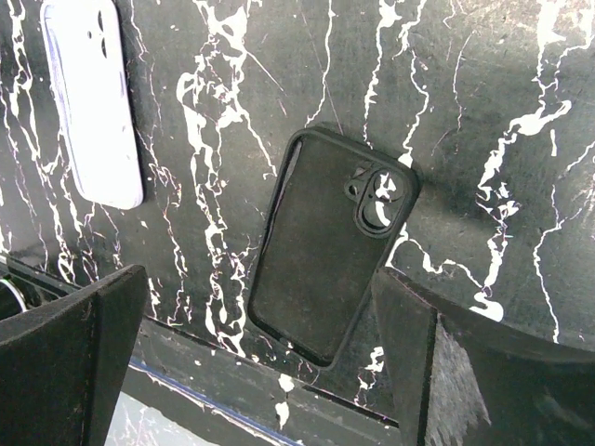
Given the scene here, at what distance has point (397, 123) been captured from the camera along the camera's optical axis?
20.5 cm

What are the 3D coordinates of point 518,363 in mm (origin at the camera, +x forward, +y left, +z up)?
(63, -34, -22)

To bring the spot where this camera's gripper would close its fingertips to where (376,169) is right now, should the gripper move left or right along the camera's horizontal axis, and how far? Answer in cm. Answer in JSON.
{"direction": "right", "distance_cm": 5.6}

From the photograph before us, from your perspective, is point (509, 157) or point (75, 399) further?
point (509, 157)

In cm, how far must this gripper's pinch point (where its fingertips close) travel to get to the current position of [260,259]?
12.4

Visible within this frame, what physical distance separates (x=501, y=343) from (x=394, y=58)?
0.515ft

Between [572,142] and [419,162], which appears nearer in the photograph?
[572,142]

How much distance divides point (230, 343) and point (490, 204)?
0.223m

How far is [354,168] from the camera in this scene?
0.220 meters

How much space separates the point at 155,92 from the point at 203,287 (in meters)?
0.150

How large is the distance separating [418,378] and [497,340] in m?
0.032

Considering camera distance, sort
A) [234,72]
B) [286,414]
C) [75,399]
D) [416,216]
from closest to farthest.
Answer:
1. [75,399]
2. [416,216]
3. [234,72]
4. [286,414]

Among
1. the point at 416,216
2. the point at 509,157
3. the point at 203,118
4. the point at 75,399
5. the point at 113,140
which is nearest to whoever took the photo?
the point at 75,399

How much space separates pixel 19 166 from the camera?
0.394 m

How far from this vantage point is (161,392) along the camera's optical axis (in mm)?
403

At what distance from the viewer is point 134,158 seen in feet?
0.978

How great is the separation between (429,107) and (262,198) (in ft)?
0.377

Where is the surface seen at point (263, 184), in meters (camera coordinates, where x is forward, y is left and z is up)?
(0.257, 0.022, 0.025)

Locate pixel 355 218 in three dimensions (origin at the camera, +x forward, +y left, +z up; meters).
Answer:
(0.229, -0.032, 0.002)

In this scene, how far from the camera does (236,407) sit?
356 mm

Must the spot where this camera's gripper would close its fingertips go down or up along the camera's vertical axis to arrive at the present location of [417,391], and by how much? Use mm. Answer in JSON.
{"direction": "down", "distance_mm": 24}

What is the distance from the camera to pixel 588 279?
0.617ft

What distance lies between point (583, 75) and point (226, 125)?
0.183 m

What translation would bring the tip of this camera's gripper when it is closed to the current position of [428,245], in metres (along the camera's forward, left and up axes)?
(0.070, -0.085, 0.007)

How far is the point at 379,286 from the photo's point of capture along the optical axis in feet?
0.466

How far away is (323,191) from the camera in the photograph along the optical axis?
0.234 m
